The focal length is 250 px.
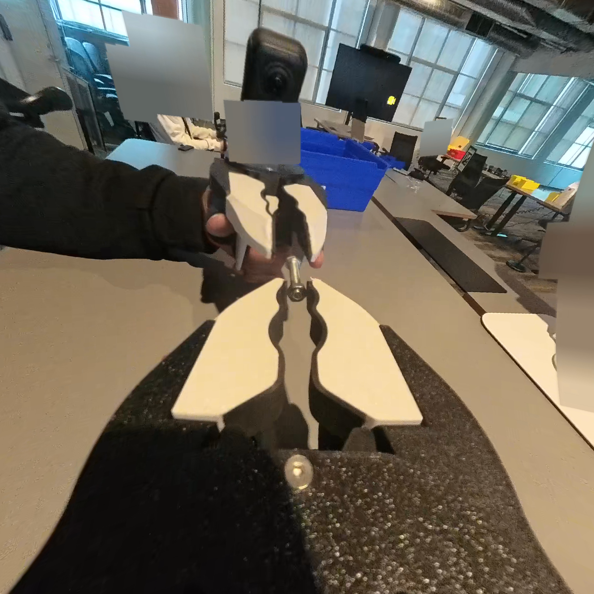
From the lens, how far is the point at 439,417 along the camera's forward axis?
6.2 cm

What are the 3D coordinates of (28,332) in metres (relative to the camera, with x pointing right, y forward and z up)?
(-0.221, 0.206, -0.029)

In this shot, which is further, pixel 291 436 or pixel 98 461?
pixel 291 436

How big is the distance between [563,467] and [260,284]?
0.33 meters

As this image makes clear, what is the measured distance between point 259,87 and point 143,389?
0.23 m

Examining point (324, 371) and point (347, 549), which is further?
point (324, 371)

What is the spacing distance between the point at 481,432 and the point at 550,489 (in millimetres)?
246

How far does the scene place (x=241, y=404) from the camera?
0.06m

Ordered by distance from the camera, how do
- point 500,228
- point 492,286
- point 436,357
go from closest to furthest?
point 436,357 → point 492,286 → point 500,228

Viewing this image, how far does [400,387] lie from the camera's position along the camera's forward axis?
69mm

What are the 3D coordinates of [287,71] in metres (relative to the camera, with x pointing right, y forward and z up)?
(-0.007, 0.186, 0.168)

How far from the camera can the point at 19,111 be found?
1.232 feet

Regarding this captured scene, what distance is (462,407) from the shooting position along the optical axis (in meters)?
0.07

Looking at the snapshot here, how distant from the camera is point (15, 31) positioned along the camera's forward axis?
2135 mm

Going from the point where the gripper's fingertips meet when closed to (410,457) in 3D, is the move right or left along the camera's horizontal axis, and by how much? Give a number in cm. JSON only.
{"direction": "right", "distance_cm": 2.5}

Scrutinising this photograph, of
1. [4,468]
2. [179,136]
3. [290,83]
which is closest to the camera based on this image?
[4,468]

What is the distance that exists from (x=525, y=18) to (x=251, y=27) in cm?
455.8

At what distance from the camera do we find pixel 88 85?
1226mm

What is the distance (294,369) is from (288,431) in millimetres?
54

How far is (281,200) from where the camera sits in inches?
7.91

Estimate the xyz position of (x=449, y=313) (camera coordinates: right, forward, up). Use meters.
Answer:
(0.212, 0.347, -0.023)

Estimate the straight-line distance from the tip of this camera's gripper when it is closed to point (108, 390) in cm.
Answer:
16.8

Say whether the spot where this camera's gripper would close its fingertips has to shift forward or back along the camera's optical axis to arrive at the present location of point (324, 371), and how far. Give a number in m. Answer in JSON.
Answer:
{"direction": "back", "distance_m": 0.069}

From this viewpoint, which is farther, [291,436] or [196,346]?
[291,436]

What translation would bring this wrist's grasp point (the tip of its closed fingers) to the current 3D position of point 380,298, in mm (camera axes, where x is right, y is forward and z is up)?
(114, 196, -13)

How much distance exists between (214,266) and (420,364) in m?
0.29

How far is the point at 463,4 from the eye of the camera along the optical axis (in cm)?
399.6
